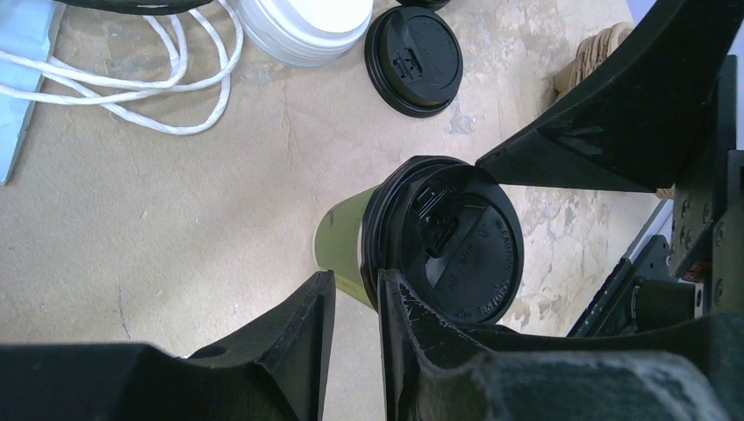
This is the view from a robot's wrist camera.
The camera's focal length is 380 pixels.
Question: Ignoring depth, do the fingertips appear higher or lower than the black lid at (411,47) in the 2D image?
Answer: In the 2D image, the fingertips appear lower than the black lid at (411,47).

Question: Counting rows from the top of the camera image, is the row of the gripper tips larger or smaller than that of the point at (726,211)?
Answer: The row number is larger for the gripper tips.

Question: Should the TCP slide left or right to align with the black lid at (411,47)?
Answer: Going by the photo, right.

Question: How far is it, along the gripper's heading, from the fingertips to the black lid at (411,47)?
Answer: The black lid at (411,47): 214 mm.

